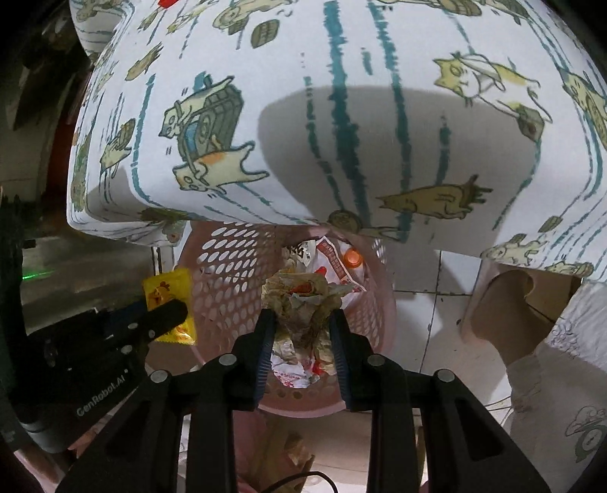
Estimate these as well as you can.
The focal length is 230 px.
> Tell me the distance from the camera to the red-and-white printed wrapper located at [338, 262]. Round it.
37 centimeters.
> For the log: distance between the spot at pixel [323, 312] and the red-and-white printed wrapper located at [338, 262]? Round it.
25 centimeters.
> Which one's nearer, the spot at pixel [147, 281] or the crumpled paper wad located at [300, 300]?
The crumpled paper wad located at [300, 300].
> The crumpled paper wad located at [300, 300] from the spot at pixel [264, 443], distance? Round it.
33 centimeters.
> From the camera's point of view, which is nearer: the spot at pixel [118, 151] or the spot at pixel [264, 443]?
The spot at pixel [118, 151].
